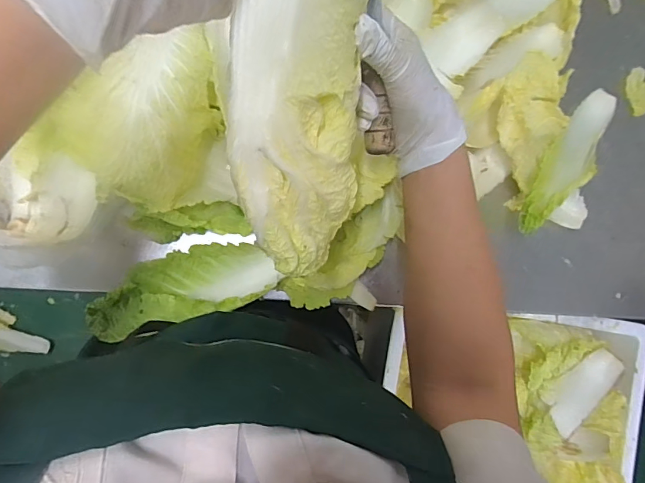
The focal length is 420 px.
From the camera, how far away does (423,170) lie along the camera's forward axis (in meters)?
0.345

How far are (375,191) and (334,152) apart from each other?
0.138m

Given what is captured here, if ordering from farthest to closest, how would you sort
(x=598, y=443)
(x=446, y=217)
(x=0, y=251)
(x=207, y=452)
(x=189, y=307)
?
(x=598, y=443)
(x=189, y=307)
(x=0, y=251)
(x=446, y=217)
(x=207, y=452)

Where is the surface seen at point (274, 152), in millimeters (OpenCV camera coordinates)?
(-30, -56, 269)

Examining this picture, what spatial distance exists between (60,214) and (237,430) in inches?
14.45

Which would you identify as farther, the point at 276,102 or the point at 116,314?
the point at 116,314

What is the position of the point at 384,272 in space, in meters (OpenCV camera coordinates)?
(0.077, 0.038, 0.513)

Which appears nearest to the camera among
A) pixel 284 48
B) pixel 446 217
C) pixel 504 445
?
pixel 284 48

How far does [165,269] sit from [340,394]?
11.79 inches

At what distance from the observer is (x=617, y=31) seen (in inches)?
22.02

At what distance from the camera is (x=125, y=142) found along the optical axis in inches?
15.95

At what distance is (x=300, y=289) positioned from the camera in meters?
0.496

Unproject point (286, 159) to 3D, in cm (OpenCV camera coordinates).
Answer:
(-2.2, -5.3, 27.3)

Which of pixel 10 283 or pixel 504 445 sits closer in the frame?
pixel 504 445

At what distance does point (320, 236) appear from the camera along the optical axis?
12.63 inches

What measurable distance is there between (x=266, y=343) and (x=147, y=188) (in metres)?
0.199

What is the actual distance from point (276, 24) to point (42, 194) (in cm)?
35.8

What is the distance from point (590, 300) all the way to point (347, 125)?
46.1cm

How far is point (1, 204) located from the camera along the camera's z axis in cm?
48.7

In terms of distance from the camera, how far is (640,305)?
0.536m

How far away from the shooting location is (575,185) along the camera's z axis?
1.589 ft

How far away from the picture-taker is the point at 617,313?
0.543 metres

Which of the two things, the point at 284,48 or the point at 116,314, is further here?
the point at 116,314
